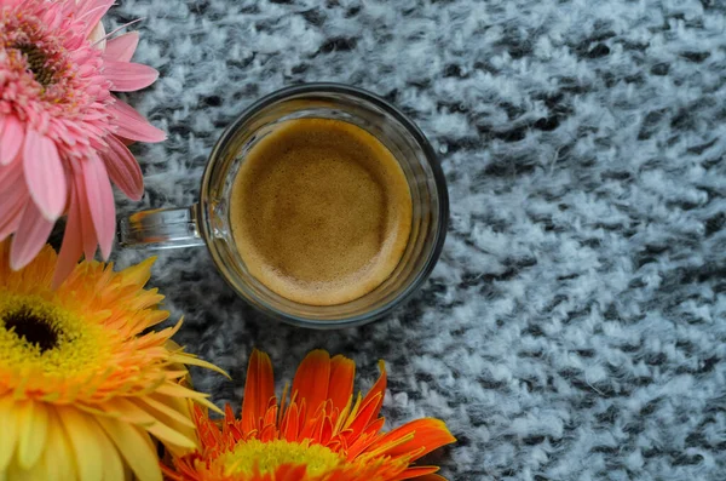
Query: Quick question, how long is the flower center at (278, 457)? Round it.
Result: That's around 3 cm.
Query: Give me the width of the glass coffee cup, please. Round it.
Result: 7 cm or so.
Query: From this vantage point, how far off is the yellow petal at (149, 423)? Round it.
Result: The depth is 33 cm.
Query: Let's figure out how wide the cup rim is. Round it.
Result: Probably around 7 cm.
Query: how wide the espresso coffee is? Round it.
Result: 5 cm or so.
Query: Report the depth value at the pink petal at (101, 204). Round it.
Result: The pink petal at (101, 204) sits about 34 cm away.
